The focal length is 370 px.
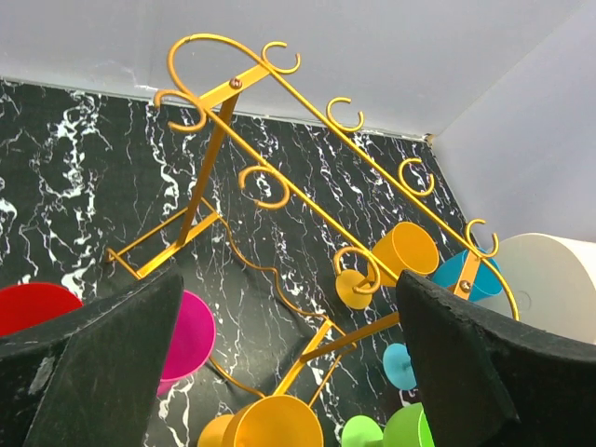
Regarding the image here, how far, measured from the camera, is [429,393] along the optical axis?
0.109 metres

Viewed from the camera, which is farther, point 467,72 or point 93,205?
point 467,72

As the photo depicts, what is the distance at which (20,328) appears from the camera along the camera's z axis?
1.036ft

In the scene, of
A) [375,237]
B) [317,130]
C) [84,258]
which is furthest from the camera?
[317,130]

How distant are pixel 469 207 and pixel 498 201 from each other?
78mm

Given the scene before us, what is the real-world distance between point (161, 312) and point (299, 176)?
2.039 ft

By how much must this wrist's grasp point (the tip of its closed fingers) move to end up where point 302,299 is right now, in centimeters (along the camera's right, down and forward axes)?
(2.0, 10.0, 44.3)

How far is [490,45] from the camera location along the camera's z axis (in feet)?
2.593

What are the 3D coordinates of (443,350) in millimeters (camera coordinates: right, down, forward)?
(42, 34, 100)

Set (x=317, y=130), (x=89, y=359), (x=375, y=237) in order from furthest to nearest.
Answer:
(x=317, y=130)
(x=375, y=237)
(x=89, y=359)

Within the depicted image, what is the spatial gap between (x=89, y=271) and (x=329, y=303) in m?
0.361

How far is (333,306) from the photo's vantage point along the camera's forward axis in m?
0.611

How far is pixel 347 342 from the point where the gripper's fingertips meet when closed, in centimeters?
27.7

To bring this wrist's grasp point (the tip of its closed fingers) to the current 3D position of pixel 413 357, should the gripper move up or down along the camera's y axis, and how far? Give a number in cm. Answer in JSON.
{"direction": "down", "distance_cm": 2.6}

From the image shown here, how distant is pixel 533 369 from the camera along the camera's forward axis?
0.206 feet

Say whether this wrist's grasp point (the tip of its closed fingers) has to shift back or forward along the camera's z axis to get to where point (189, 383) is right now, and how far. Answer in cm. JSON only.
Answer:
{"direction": "forward", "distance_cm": 31.1}

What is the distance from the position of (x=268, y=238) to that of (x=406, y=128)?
22.66 inches

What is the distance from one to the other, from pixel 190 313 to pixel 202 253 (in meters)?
0.200

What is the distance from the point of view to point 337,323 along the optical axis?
0.598 metres

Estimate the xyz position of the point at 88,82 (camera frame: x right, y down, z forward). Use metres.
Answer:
(-0.348, -0.246, 0.619)

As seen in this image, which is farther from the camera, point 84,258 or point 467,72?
point 467,72

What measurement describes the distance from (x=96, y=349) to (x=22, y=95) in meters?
0.648

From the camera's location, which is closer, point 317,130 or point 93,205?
point 93,205

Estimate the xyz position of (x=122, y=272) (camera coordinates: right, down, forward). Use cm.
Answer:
(-22.9, 6.3, 49.3)

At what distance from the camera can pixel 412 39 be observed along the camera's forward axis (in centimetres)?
73.5

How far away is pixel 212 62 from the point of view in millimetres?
667

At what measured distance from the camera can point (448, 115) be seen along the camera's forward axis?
0.980 meters
